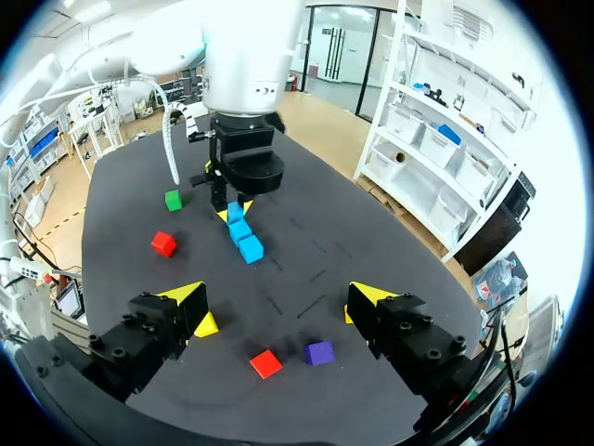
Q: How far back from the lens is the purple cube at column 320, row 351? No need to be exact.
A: 0.20 meters
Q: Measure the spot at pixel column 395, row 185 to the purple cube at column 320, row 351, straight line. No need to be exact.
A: 1.59 meters
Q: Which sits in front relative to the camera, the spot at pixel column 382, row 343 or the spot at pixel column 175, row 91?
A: the spot at pixel column 382, row 343
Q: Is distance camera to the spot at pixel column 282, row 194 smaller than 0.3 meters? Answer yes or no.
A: no
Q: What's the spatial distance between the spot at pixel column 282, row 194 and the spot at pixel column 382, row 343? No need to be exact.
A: 0.39 meters
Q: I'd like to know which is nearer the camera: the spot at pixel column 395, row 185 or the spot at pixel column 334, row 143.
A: the spot at pixel column 395, row 185
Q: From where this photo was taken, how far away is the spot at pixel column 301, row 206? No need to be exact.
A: 0.41 meters
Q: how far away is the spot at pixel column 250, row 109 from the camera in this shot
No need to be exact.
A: 0.17 meters
